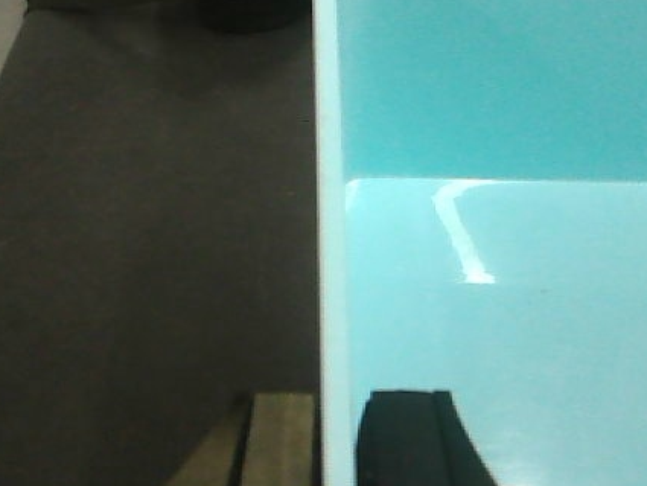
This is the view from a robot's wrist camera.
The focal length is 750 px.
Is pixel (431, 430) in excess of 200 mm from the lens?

No

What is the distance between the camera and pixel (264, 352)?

46.7 cm

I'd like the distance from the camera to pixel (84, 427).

43.6 cm

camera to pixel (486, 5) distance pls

15.5 cm

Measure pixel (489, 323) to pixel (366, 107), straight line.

6.6 cm

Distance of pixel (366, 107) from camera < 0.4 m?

Yes

